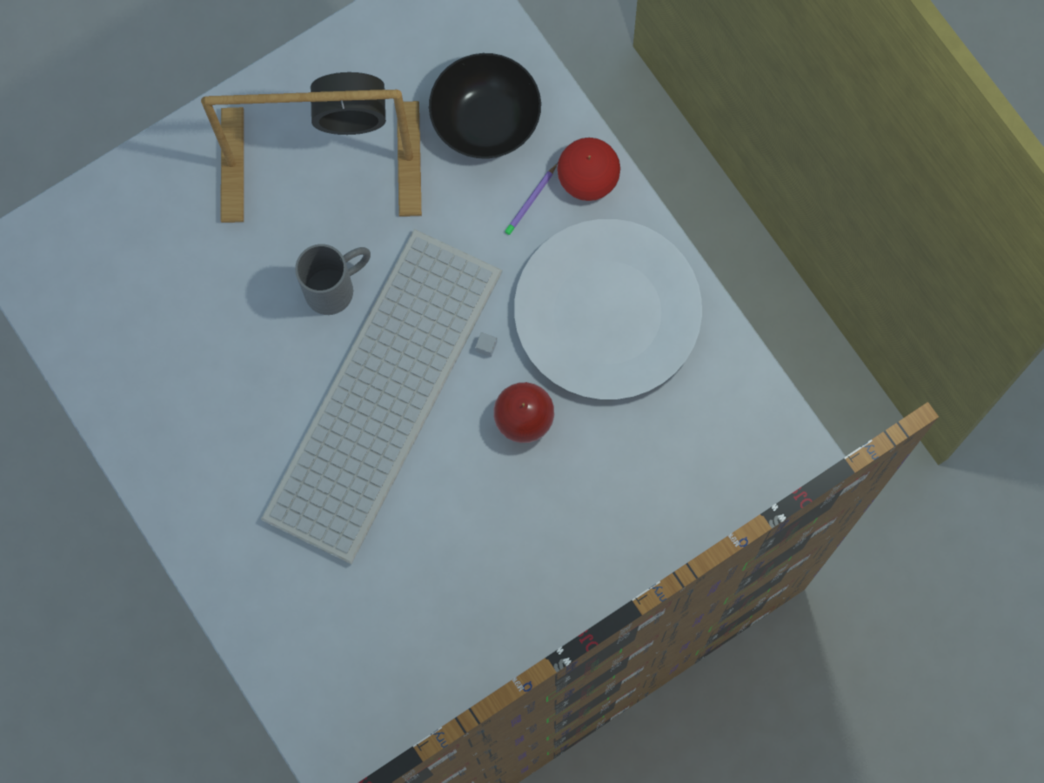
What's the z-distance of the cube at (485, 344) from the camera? about 277 centimeters
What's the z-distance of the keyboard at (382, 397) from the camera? about 276 centimeters
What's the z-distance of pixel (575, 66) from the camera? about 378 centimeters
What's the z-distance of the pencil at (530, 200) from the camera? about 283 centimeters
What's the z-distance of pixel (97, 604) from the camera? about 356 centimeters
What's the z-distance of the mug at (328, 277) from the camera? about 281 centimeters
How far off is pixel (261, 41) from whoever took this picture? about 380 centimeters
